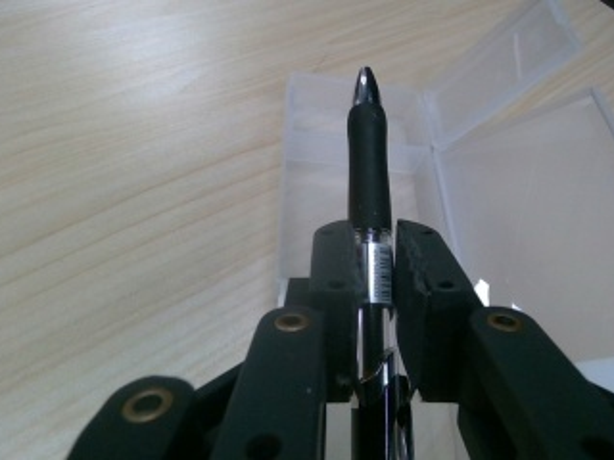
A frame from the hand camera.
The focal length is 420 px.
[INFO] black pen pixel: (367, 161)
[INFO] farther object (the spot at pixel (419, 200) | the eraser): not in view
